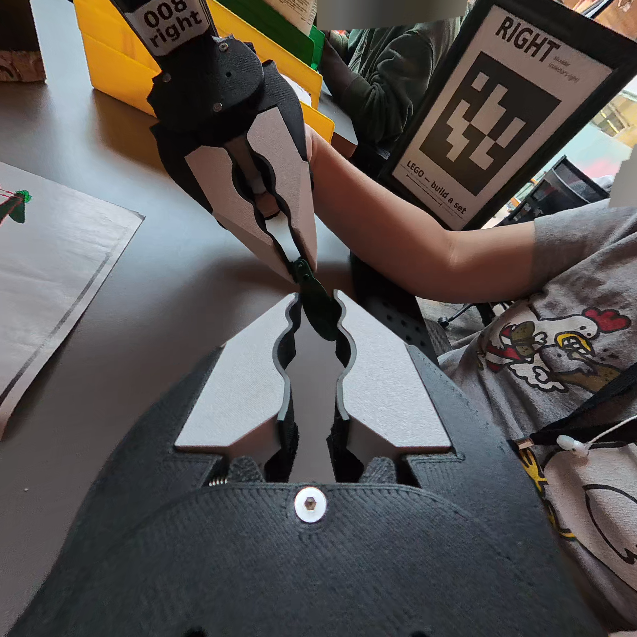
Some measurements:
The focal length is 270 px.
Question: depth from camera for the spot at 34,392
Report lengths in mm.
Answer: 146

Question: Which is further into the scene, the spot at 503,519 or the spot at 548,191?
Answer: spot at 548,191

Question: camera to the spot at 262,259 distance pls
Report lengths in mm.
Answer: 160

